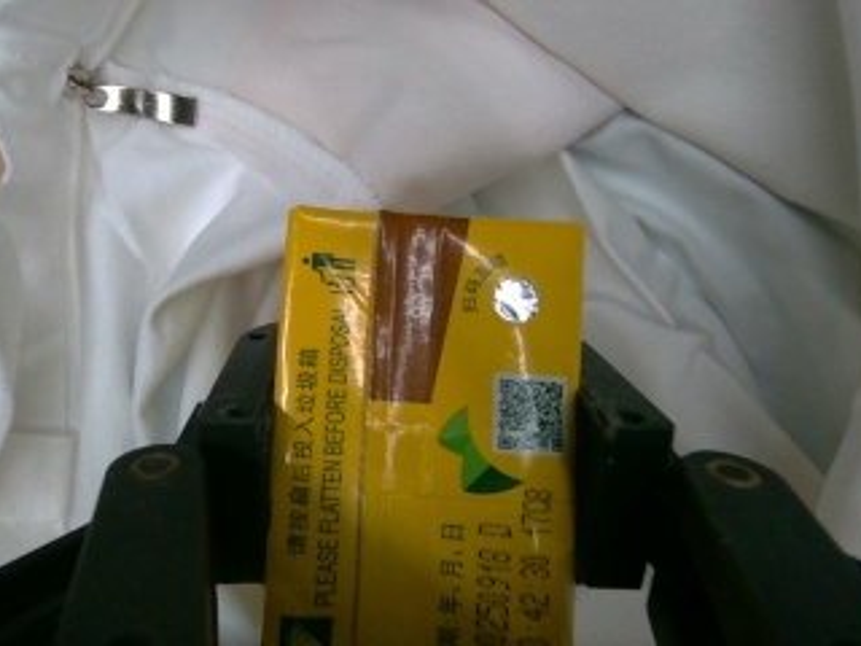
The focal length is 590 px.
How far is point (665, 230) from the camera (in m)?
0.183
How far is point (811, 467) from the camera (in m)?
0.163
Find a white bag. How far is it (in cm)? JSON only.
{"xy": [450, 106], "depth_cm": 15.1}
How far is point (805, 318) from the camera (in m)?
0.163
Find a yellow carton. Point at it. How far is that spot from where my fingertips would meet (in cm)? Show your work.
Where the fingertips would meet: at (395, 356), depth: about 11.2 cm
Yellow carton: at (426, 380), depth: about 7.8 cm
Forward = object depth - fingertip depth = 7.8 - 11.2 = -3.4 cm
Right of the fingertips: about 0.1 cm
Down from the fingertips: about 0.1 cm
Total distance = sqrt(forward^2 + right^2 + down^2) = sqrt((-3.4)^2 + 0.1^2 + 0.1^2) = 3.4 cm
